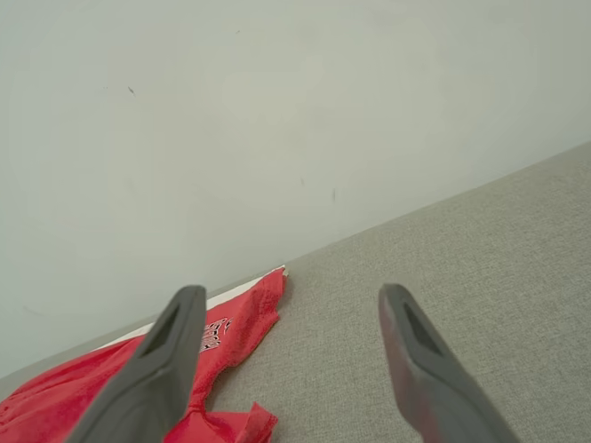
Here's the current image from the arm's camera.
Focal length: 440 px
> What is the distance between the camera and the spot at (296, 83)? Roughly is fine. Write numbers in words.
fifty-six centimetres
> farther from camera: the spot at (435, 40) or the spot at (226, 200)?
the spot at (226, 200)
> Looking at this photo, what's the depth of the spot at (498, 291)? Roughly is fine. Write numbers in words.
twenty-eight centimetres
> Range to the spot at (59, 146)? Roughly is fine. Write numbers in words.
sixty-two centimetres
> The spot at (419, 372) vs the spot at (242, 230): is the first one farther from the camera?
no
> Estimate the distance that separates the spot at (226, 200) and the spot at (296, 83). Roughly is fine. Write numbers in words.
nineteen centimetres
